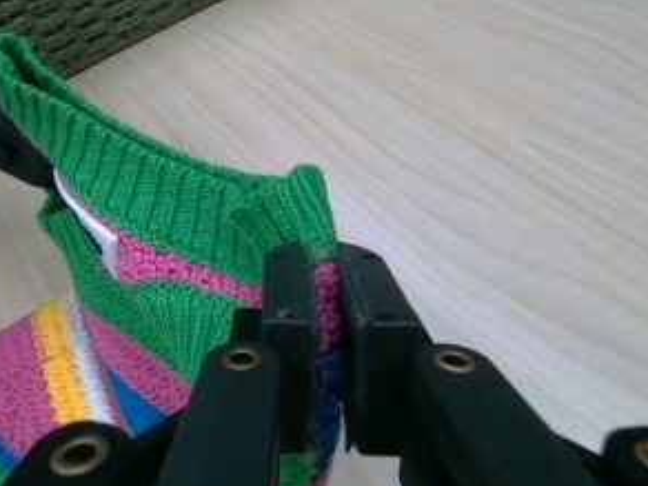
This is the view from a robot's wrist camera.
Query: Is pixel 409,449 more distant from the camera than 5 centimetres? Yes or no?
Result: yes
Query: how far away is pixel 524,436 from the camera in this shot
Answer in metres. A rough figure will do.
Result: 0.06 metres
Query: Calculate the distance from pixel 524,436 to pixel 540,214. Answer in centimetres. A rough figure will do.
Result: 19 centimetres
